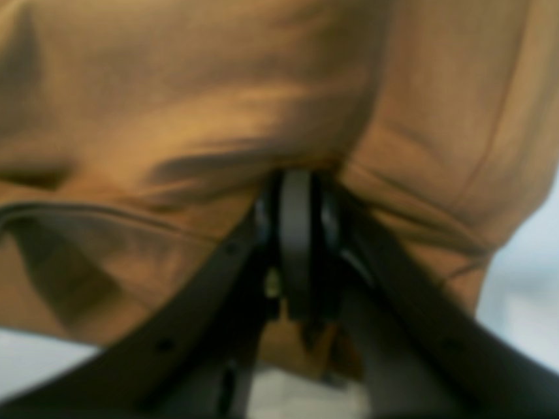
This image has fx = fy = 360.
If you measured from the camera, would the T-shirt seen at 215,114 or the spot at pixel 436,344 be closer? spot at pixel 436,344
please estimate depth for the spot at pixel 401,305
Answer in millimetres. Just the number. 64
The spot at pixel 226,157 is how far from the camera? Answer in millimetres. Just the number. 115
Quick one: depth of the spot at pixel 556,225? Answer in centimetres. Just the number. 10.7
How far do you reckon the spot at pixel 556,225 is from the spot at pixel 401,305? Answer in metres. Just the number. 0.080
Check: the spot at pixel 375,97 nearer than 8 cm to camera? no
